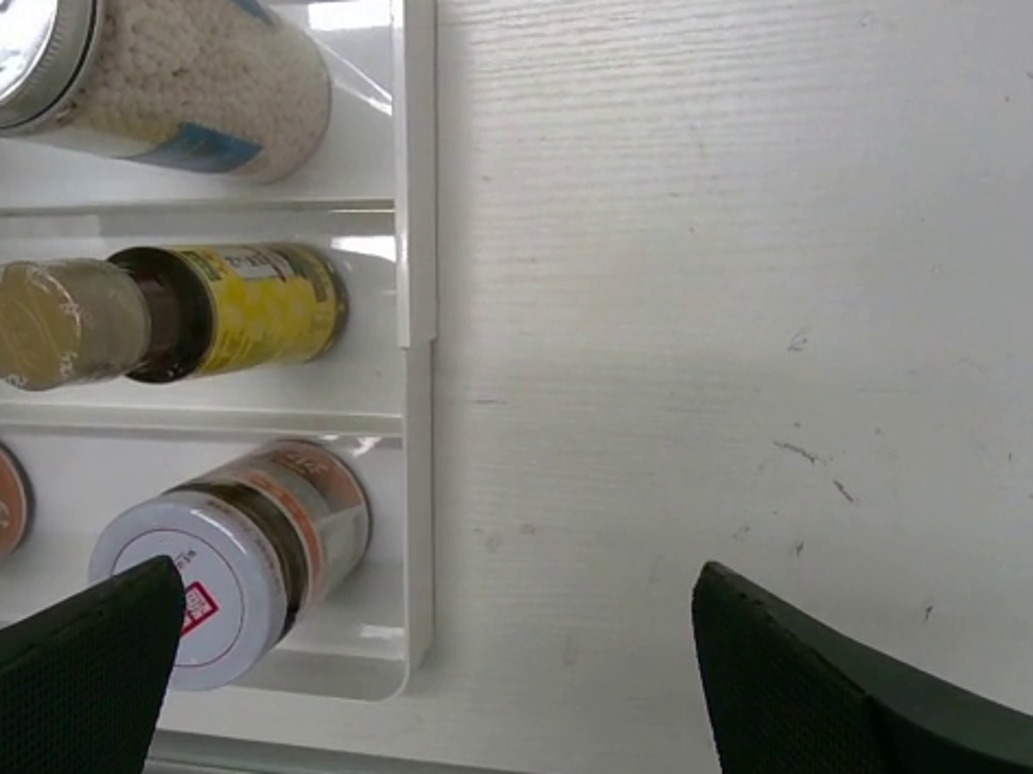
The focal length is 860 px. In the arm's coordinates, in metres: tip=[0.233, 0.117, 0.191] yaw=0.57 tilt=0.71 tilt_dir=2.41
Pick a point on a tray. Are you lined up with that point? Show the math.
Tray: at (103, 447)
Spot straight below the gripper: (562, 429)
Offset right in the picture ~ -0.191 m
Offset up in the picture ~ -0.014 m
Picture right, in the arm's axes = (cos(yaw), sin(yaw)) = (cos(0.57), sin(0.57)) = (0.842, 0.540)
Picture up, in the arm's axes = (-sin(yaw), cos(yaw)) = (-0.540, 0.842)
Move = offset right * picture right + offset up * picture up = -0.191 * (0.842, 0.540) + (-0.014) * (-0.540, 0.842) = (-0.153, -0.115) m
Goal = tip + move = (0.233, 0.117) + (-0.153, -0.115) = (0.080, 0.002) m
Length of the move = sqrt((-0.153)**2 + (-0.115)**2) = 0.191 m
Lined up (within 0.02 m)? 0.191 >= 0.02, so no
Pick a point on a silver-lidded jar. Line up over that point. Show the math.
Silver-lidded jar: at (128, 53)
Spot straight below the gripper: (562, 429)
Offset right in the picture ~ -0.084 m
Offset up in the picture ~ 0.102 m
Picture right, in the arm's axes = (cos(yaw), sin(yaw)) = (cos(0.57), sin(0.57)) = (0.842, 0.540)
Picture up, in the arm's axes = (-sin(yaw), cos(yaw)) = (-0.540, 0.842)
Move = offset right * picture right + offset up * picture up = -0.084 * (0.842, 0.540) + 0.102 * (-0.540, 0.842) = (-0.126, 0.041) m
Goal = tip + move = (0.233, 0.117) + (-0.126, 0.041) = (0.107, 0.158) m
Length of the move = sqrt((-0.126)**2 + 0.041**2) = 0.133 m
Lined up before moving (within 0.02 m)? 0.133 >= 0.02, so no
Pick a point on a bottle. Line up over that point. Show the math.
Bottle: at (152, 315)
Spot straight below the gripper: (562, 429)
Offset right in the picture ~ -0.085 m
Offset up in the picture ~ 0.043 m
Picture right, in the arm's axes = (cos(yaw), sin(yaw)) = (cos(0.57), sin(0.57)) = (0.842, 0.540)
Picture up, in the arm's axes = (-sin(yaw), cos(yaw)) = (-0.540, 0.842)
Move = offset right * picture right + offset up * picture up = -0.085 * (0.842, 0.540) + 0.043 * (-0.540, 0.842) = (-0.095, -0.010) m
Goal = tip + move = (0.233, 0.117) + (-0.095, -0.010) = (0.138, 0.107) m
Length of the move = sqrt((-0.095)**2 + (-0.010)**2) = 0.096 m
Lined up before moving (within 0.02 m)? 0.096 >= 0.02, so no
